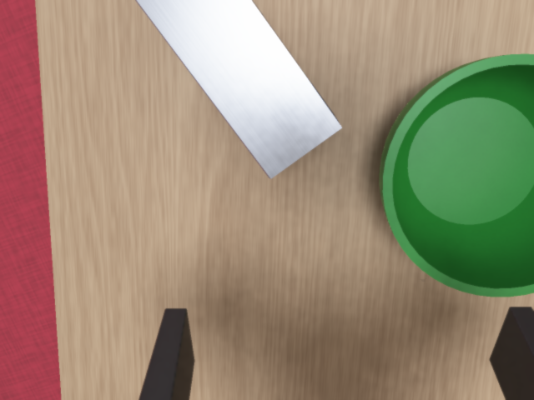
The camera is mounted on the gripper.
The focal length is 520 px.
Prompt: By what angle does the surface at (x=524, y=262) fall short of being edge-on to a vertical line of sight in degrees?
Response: 9

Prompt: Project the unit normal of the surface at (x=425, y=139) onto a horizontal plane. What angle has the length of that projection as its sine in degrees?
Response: 0

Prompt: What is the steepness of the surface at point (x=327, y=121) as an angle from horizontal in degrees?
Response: 0

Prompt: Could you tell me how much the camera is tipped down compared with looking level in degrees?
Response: 76

